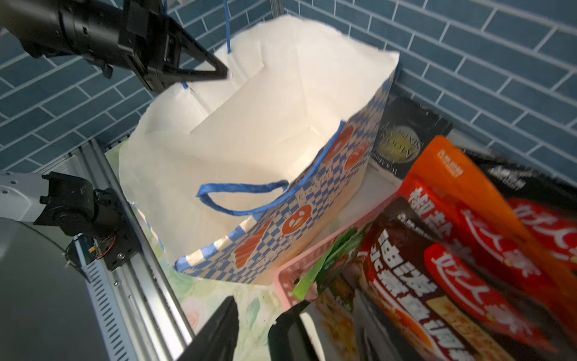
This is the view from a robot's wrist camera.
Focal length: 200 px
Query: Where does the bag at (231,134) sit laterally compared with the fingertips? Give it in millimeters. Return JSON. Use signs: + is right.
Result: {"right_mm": -96}
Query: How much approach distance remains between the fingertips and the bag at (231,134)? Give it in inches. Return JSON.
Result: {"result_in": 10.1}
